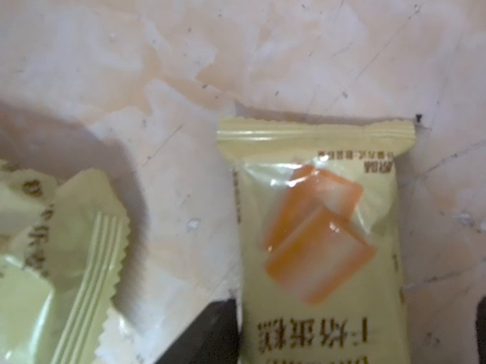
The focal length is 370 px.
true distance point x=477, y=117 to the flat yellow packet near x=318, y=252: 5.8 centimeters
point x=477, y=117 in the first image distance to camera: 9.2 centimeters
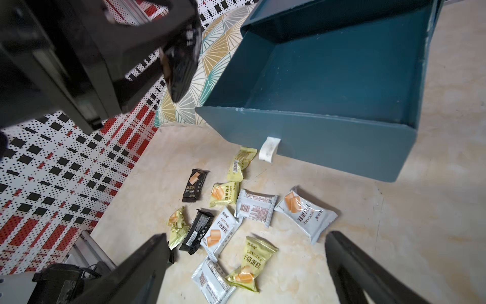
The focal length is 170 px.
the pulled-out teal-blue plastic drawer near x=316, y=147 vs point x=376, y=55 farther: point x=376, y=55
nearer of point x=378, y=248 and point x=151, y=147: point x=378, y=248
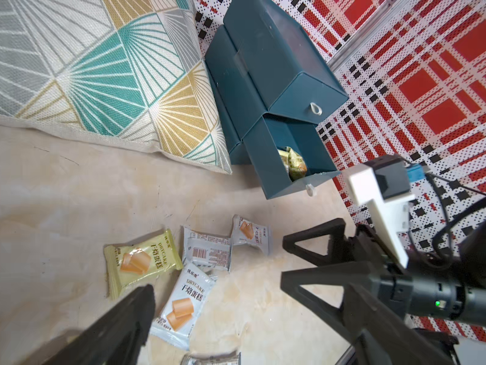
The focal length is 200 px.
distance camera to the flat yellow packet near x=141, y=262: 24.7 centimeters
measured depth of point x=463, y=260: 18.2 centimeters
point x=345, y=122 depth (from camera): 75.9 centimeters
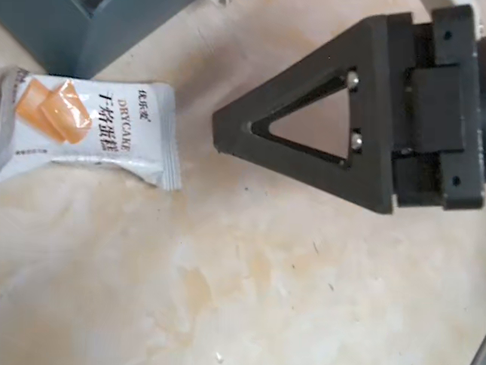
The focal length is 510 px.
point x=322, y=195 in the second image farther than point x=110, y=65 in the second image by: 20.4 centimeters
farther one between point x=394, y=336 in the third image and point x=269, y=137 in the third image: point x=269, y=137 in the third image
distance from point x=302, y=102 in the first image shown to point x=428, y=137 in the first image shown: 3.9 centimeters
